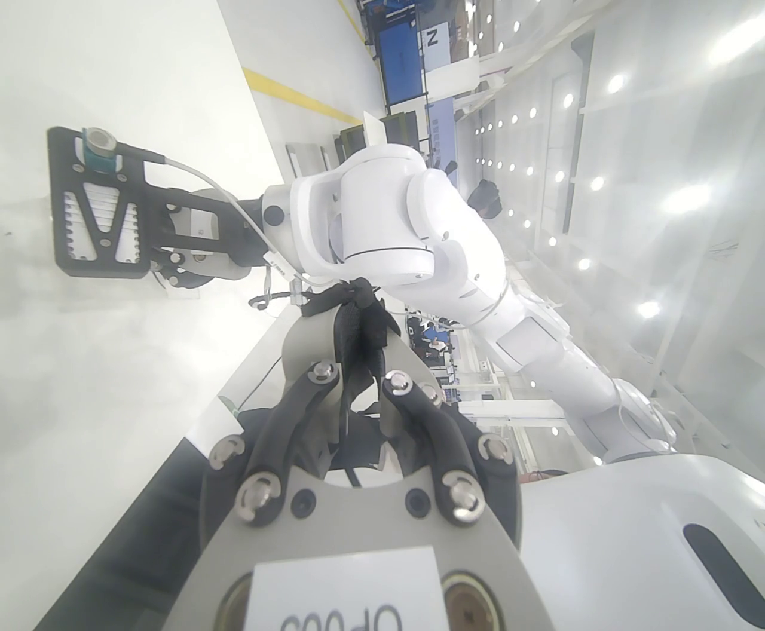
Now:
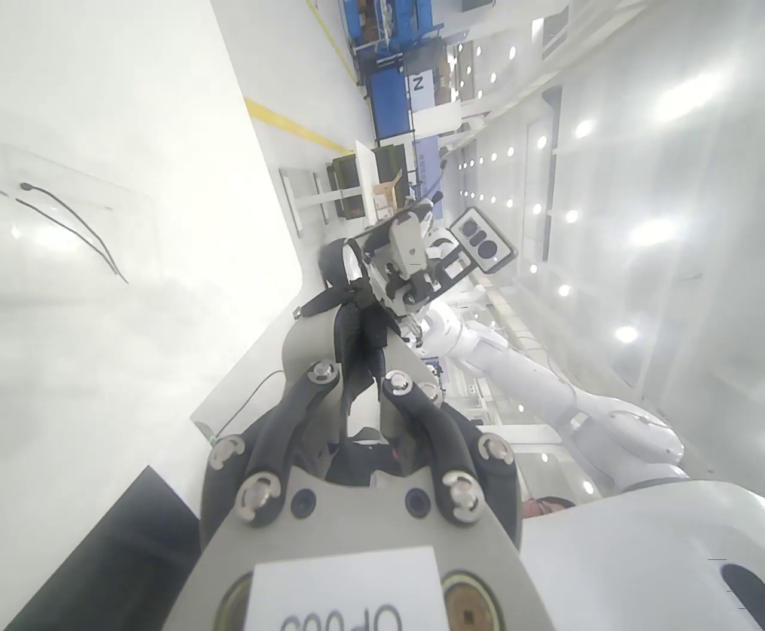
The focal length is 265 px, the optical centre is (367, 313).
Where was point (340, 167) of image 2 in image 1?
[348, 139]
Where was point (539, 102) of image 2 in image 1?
[567, 53]
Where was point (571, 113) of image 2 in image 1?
[603, 65]
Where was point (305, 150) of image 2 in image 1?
[311, 123]
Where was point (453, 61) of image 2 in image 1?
[471, 9]
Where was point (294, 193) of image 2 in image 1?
[302, 170]
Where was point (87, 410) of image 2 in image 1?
[130, 393]
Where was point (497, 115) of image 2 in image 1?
[519, 71]
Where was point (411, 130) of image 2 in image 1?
[424, 93]
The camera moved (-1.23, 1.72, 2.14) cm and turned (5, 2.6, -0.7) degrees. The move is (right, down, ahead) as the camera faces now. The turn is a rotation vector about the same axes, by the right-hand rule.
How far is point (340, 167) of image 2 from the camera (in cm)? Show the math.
Same point in image 1: (348, 139)
Lens distortion: small
Corrected for the turn = (348, 139) rotated by (-5, -2.6, 0.7) degrees = (339, 170)
Disparity in y = 170 - 167 = 3 px, too small to triangulate
Depth ≈ 287.9 cm
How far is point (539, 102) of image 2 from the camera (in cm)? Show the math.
Same point in image 1: (567, 53)
Lens distortion: small
Corrected for the turn = (567, 53) rotated by (-5, -2.6, 0.7) degrees = (538, 104)
Disparity in y = 104 - 102 = 2 px, too small to triangulate
Depth ≈ 495.5 cm
